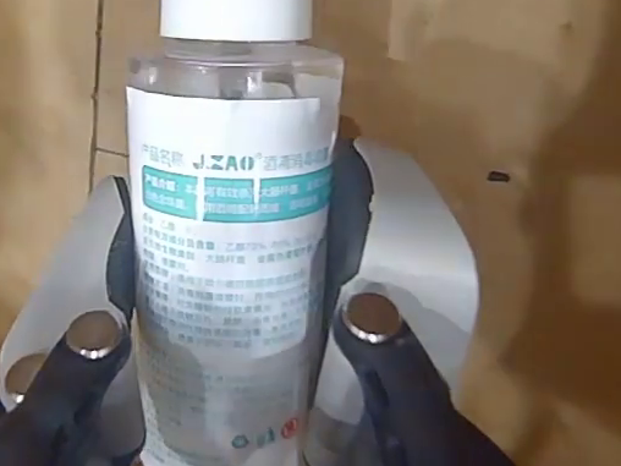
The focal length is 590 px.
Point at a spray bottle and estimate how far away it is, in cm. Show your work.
Pixel: (231, 113)
Edges: (128, 130), (332, 147)
Apparent size = sqrt((332 - 128)^2 + (147 - 130)^2) = 205 px
Real size ≈ 3.3 cm
Distance from the camera = focal length * real size / apparent size = 590 * 3.3 / 205 = 9.5 cm
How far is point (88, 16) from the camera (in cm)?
15.9
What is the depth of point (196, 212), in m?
0.093
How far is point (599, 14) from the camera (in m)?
0.110
